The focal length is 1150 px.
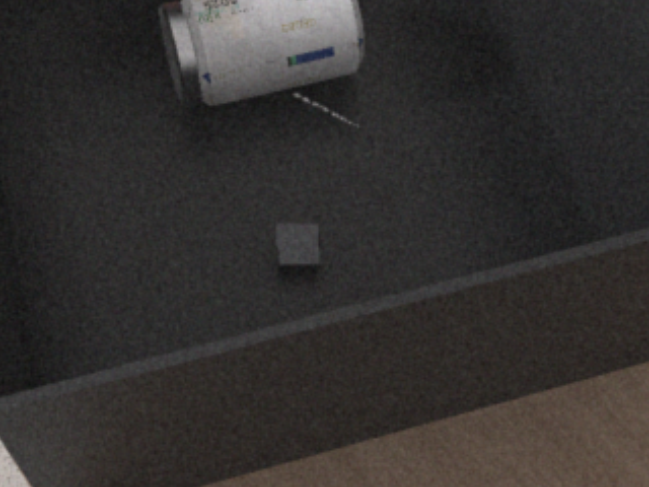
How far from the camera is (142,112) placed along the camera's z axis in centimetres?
83.5

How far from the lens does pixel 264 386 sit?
0.587 m

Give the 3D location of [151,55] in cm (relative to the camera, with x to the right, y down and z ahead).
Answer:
(-13.1, -14.2, 85.7)

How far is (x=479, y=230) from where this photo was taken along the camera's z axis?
80.6 centimetres

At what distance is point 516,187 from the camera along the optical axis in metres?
0.823

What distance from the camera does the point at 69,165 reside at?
0.812 meters

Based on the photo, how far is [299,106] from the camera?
33.21 inches

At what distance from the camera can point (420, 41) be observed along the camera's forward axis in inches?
34.44

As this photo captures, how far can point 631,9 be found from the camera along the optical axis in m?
0.670

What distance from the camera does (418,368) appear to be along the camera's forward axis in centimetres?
63.7
